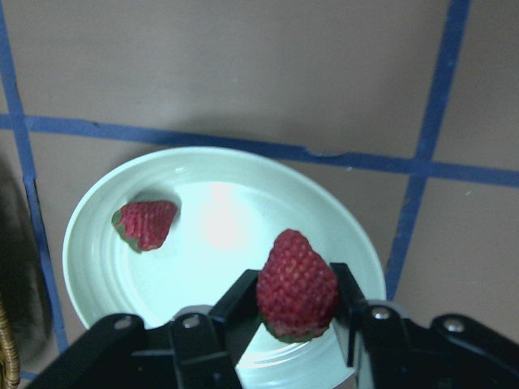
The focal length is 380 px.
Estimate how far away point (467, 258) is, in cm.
22.9
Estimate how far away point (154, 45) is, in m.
0.201
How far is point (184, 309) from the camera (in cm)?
11.6
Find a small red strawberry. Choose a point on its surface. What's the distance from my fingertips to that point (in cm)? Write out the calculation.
Where the fingertips would meet: pixel (293, 285), depth ≈ 15.9 cm
Small red strawberry: pixel (296, 289), depth ≈ 13.1 cm
Forward = object depth - fingertip depth = 13.1 - 15.9 = -2.8 cm
Right of the fingertips ≈ -0.1 cm
Down from the fingertips ≈ -0.5 cm
Distance = √(forward² + right² + down²) = √((-2.8)² + (-0.1)² + (-0.5)²) = 2.8 cm
